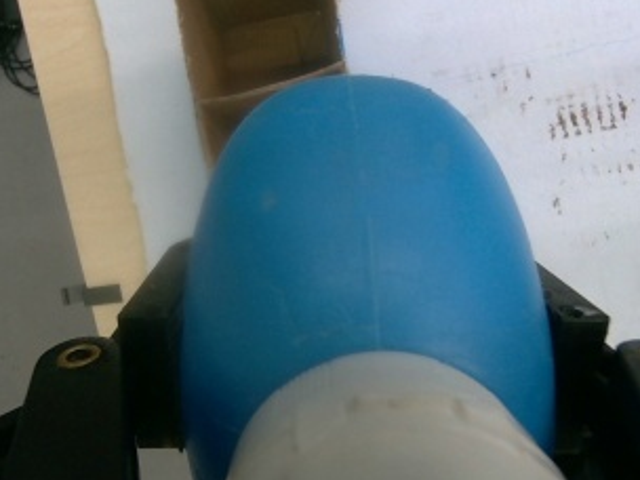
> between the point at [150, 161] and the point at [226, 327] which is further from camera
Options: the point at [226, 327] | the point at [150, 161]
the point at [150, 161]
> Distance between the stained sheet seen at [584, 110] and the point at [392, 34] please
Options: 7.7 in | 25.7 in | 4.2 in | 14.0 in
7.7 in
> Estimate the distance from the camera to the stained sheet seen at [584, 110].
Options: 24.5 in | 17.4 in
17.4 in
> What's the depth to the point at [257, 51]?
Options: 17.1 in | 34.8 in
17.1 in
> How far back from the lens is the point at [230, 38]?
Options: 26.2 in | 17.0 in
17.0 in
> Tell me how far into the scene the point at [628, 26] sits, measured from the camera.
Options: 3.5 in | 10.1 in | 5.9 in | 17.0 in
17.0 in
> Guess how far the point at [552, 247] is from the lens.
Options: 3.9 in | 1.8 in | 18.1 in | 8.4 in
18.1 in
